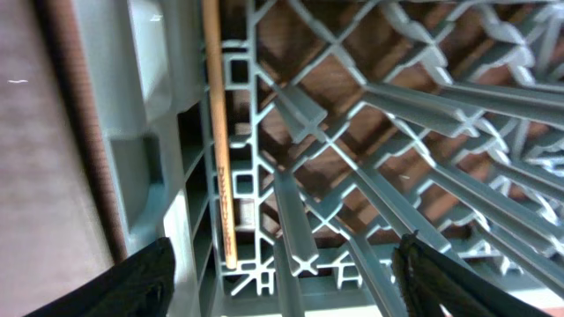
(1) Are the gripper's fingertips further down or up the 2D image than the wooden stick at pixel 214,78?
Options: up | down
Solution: down
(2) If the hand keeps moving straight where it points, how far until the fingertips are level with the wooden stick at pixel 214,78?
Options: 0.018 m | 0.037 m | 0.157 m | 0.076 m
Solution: 0.076 m
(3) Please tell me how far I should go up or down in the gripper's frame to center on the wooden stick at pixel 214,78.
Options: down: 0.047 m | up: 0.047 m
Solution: up: 0.047 m
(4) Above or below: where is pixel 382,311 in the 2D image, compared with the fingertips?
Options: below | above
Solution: below
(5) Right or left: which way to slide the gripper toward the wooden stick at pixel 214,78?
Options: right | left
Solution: left
